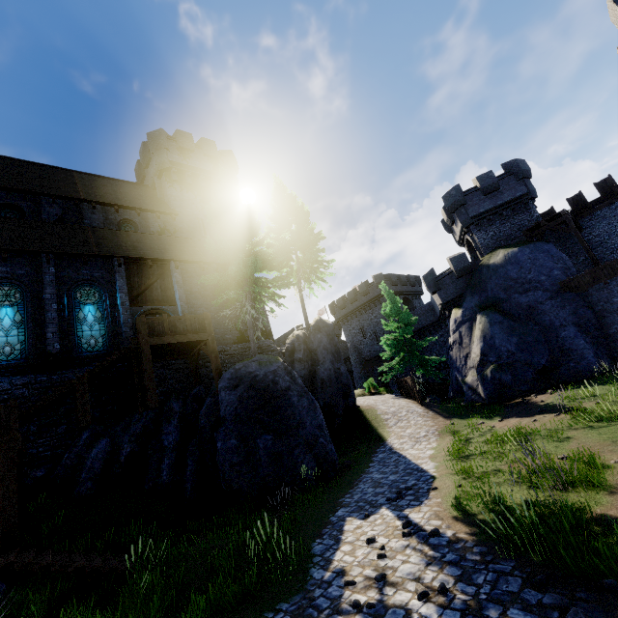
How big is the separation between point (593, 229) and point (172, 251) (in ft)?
103

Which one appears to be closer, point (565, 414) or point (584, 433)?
point (584, 433)

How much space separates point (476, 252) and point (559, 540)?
29.5 metres

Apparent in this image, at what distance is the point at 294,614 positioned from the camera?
558 cm

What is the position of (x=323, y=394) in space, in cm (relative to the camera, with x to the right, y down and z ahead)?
(96, 551, 1991)

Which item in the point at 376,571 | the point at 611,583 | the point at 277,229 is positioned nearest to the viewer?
the point at 611,583

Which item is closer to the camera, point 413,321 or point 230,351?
point 230,351

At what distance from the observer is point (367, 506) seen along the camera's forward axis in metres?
9.54

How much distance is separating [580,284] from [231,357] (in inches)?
878

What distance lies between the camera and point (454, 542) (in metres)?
6.26

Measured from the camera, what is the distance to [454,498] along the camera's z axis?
26.9ft

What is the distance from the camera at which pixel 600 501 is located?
6.09 meters

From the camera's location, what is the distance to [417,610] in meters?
4.78

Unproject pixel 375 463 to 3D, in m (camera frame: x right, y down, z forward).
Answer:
(3.10, 7.21, 14.47)

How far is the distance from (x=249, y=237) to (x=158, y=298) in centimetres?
639

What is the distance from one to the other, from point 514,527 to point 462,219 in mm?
26516

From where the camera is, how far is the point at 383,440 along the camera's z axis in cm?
1745

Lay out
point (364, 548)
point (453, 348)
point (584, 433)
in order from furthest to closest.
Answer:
1. point (453, 348)
2. point (584, 433)
3. point (364, 548)

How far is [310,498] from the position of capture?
1131 centimetres

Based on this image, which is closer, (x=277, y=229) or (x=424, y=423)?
(x=424, y=423)

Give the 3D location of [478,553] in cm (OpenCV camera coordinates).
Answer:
(311, 449, 567)

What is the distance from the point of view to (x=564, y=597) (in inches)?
166

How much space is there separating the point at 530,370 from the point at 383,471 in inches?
495
